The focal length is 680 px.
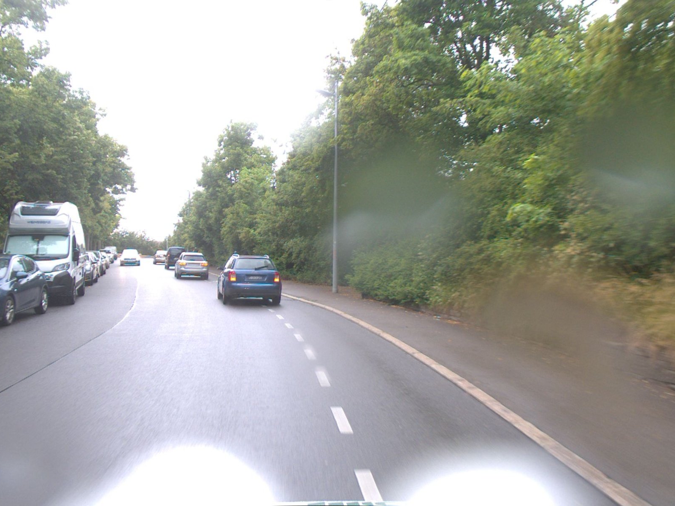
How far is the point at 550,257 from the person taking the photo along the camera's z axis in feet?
39.9

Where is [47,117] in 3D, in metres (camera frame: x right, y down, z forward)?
(-8.84, -3.93, 20.55)

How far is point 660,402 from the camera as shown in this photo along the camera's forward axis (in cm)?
682

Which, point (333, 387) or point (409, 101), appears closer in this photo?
point (333, 387)

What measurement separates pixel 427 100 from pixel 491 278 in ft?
33.6

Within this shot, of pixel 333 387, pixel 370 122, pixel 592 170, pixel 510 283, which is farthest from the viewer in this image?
pixel 370 122

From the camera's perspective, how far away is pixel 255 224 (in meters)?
42.9

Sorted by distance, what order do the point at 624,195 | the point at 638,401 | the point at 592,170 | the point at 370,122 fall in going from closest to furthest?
the point at 638,401 → the point at 624,195 → the point at 592,170 → the point at 370,122

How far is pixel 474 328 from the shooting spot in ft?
44.8

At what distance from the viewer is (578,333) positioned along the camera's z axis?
32.5ft

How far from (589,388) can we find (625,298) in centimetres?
120

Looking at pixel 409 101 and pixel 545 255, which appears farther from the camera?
pixel 409 101

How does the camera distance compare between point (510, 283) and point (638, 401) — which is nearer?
point (638, 401)

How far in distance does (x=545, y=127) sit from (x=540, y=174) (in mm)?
4506

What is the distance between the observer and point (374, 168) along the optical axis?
26842mm

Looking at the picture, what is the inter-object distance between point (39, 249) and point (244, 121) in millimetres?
35016

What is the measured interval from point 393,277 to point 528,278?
260 inches

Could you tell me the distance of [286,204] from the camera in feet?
127

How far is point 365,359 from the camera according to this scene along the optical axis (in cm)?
987

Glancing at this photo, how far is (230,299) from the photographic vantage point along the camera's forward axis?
64.0ft

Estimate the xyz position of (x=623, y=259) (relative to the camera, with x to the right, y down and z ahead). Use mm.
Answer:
(4538, 103, 10902)

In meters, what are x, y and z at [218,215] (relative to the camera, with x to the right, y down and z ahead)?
(-8.87, -2.67, 50.50)

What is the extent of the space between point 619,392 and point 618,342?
1.59 meters
